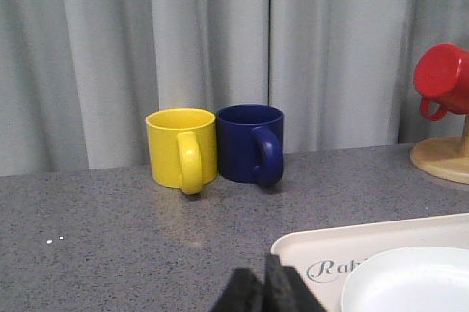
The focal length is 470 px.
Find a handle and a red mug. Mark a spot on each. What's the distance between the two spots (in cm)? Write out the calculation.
Handle: pixel (187, 140), depth ≈ 55.8 cm
Red mug: pixel (453, 77), depth ≈ 53.5 cm
Difference across the image ≈ 31.0 cm
Depth difference = 55.8 − 53.5 = 2.3 cm
Straight-line distance = √(difference across the image² + depth difference²) = √(31.0² + 2.3²) = 31.1 cm
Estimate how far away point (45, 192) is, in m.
0.600
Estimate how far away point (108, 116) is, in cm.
63.3
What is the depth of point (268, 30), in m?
0.630
